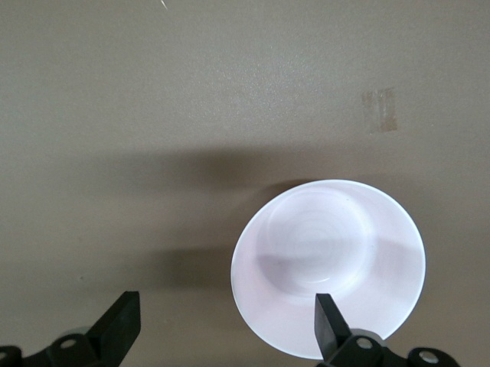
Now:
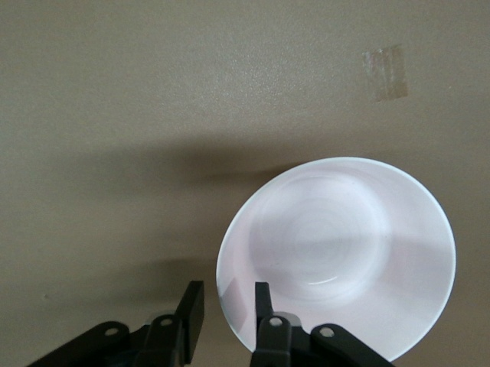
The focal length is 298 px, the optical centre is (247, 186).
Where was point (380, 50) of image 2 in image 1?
[376, 91]
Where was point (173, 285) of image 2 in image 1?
[189, 276]
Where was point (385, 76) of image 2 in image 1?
[379, 112]
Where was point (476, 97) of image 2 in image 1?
[453, 134]
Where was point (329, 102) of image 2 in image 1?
[331, 131]
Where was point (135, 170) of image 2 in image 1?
[165, 177]
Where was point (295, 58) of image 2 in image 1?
[306, 93]
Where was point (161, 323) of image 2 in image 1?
on the gripper
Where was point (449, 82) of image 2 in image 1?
[431, 121]
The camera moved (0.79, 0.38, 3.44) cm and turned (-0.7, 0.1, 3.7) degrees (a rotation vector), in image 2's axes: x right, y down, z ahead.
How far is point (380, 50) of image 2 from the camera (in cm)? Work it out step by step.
In image 1: (376, 91)
Lens distortion: small
With the camera's turn undone = (376, 91) rotated by (0.7, -0.1, -3.7) degrees = (369, 79)
Parallax in y = 79 - 50 = 29 px
Pixels from centre = 79 - 186 = -107 px
Depth = (focal length * move down - pixels from centre * move ahead) / parallax = (298 * 0.38 - (-107) * 3.44) / 29 = (113.24 - (-368.08)) / 29 = 481.32 / 29 = 16.6 cm
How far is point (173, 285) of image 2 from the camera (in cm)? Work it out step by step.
In image 1: (189, 276)
Lens distortion: small
With the camera's turn undone = (189, 276) rotated by (0.7, -0.1, -3.7) degrees = (194, 276)
Parallax in x = 194 - 173 = 21 px
Pixels from centre = 194 - 247 = -53 px
Depth = (focal length * move right - pixels from centre * move ahead) / parallax = (298 * 0.79 - (-53) * 3.44) / 21 = (235.42 - (-182.32)) / 21 = 417.74 / 21 = 19.9 cm
